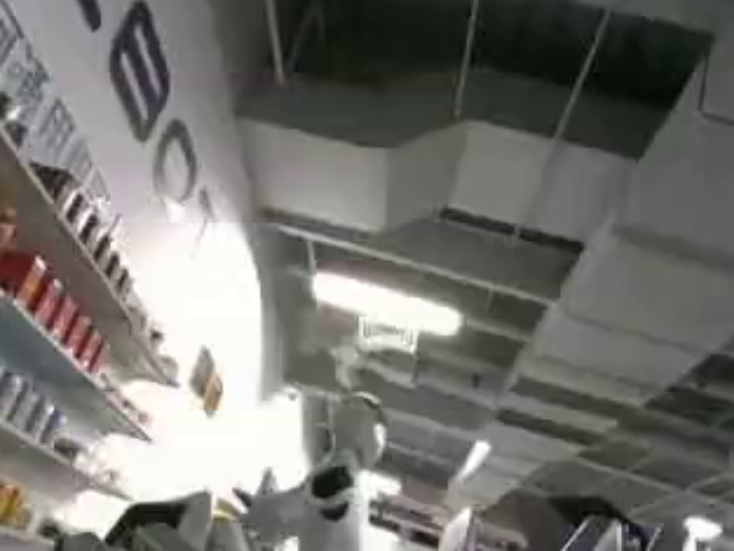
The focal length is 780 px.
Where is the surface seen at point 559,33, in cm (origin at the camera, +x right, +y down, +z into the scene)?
(107.9, -135.4, 455.4)

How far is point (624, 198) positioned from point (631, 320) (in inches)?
50.11

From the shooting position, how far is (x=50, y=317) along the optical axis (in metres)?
2.539

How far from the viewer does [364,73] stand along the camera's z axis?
5.166 m

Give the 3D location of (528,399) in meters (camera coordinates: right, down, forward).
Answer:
(1.493, 1.163, 7.242)

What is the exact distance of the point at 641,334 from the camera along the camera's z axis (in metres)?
5.391

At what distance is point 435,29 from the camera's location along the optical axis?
4.960 metres

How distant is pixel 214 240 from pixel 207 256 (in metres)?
0.149

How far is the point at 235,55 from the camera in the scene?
15.692 feet

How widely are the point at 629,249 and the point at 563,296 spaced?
0.989 meters

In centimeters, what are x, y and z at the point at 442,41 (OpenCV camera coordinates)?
(46.1, -145.7, 501.3)

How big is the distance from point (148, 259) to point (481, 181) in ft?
7.680

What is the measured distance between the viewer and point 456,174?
212.86 inches

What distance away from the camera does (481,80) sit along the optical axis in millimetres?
4996

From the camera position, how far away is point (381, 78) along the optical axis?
512.7 cm

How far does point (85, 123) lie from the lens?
3155 mm

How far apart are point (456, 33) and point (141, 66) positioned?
2.145m

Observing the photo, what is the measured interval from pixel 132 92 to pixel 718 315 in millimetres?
3630
